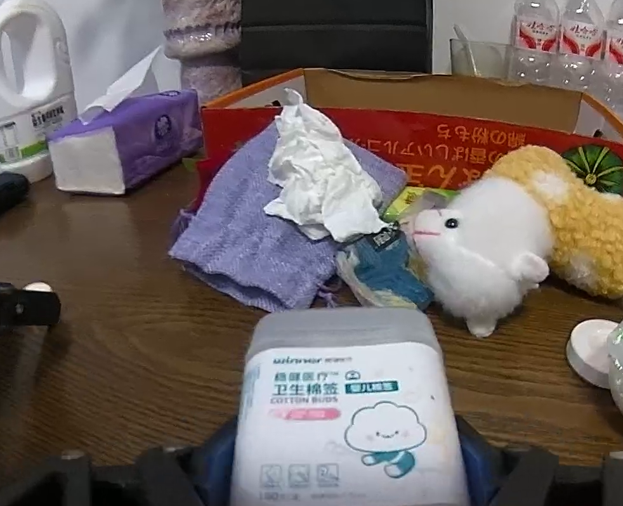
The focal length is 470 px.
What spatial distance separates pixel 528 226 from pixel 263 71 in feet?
1.695

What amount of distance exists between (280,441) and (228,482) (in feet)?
0.052

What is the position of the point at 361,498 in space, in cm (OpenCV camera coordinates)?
(1.0, 5.2, 9.0)

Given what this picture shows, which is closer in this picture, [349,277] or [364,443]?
[364,443]

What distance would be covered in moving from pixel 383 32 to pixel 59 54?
1.319 feet

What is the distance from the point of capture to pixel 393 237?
0.799ft

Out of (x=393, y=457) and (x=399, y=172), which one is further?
(x=399, y=172)

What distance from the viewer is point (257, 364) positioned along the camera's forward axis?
12.6 cm

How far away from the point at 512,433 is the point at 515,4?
1.975 feet

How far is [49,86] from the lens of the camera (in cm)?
48.3

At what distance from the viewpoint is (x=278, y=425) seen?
108 mm

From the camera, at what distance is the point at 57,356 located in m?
0.216

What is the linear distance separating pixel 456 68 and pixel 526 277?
51.7 centimetres

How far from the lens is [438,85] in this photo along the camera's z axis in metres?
0.494

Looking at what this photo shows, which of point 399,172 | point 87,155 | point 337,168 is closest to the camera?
point 337,168

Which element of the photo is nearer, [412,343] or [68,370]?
[412,343]

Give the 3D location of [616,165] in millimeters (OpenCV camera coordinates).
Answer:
(205, -67, 271)

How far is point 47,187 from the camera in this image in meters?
0.470

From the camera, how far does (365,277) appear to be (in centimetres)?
22.4

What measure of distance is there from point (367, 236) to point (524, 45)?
1.584 feet

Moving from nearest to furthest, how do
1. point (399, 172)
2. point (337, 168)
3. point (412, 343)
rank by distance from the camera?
point (412, 343), point (337, 168), point (399, 172)

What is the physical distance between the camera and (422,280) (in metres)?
0.229

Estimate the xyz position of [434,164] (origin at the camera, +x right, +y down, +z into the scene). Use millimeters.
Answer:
(84, -63, 316)
